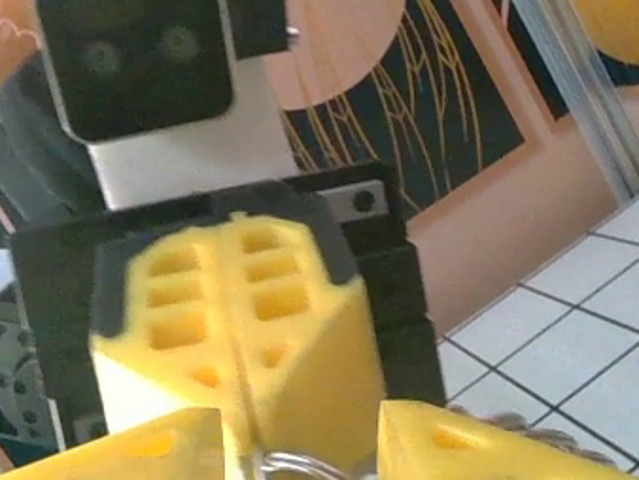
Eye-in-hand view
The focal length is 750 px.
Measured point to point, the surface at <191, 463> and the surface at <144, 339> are 2.4 inches apart.
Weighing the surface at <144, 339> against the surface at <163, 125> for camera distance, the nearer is the surface at <144, 339>.
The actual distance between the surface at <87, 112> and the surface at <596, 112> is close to 31.2 inches.
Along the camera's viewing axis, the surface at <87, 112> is 6.7 inches out.
